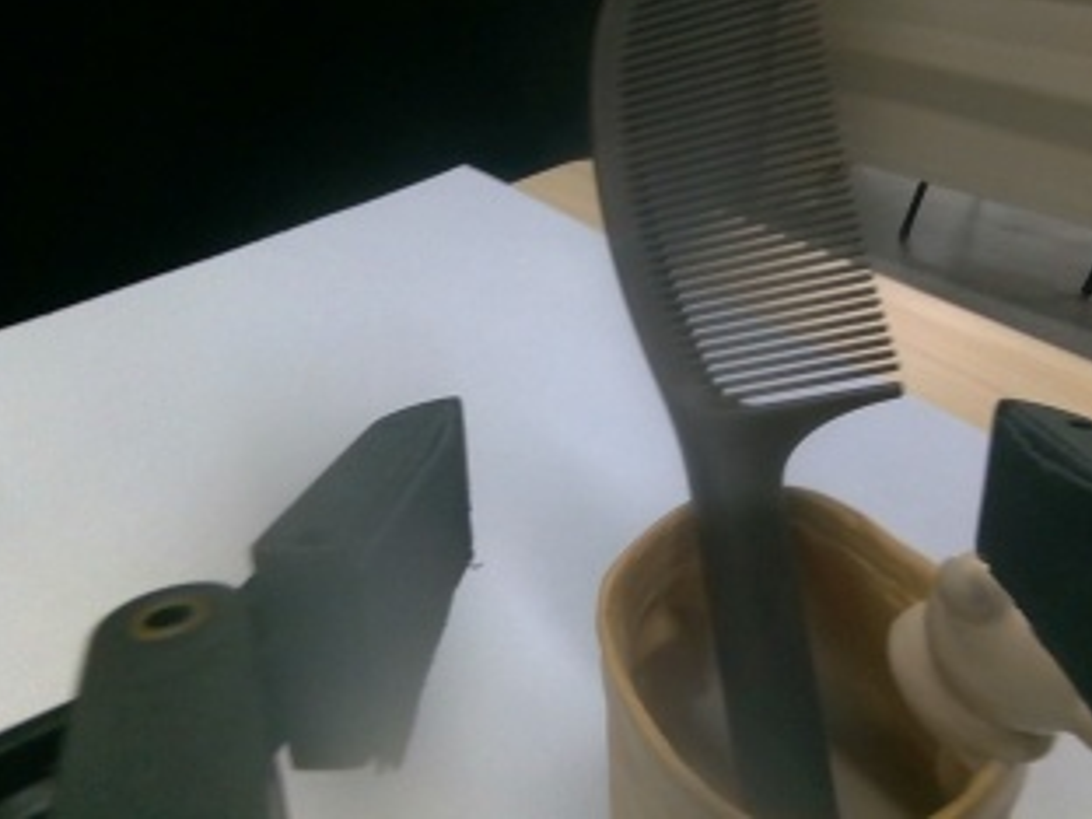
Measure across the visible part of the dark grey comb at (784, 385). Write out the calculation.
Physical span: about 4.5 cm
Opposite edges: (671, 411), (896, 360)
Apparent span = sqrt((896 - 671)^2 + (411 - 360)^2) = 231 px
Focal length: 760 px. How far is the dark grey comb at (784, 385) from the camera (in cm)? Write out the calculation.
Distance from the camera = focal length * physical span / apparent span = 760 * 4.5 / 231 = 14.8 cm
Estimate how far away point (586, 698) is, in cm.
20.7
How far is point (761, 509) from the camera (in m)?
0.143
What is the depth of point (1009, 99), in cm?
127.3
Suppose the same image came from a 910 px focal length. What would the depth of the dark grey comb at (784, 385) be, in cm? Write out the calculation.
Distance from the camera = focal length * physical span / apparent span = 910 * 4.5 / 231 = 17.7 cm
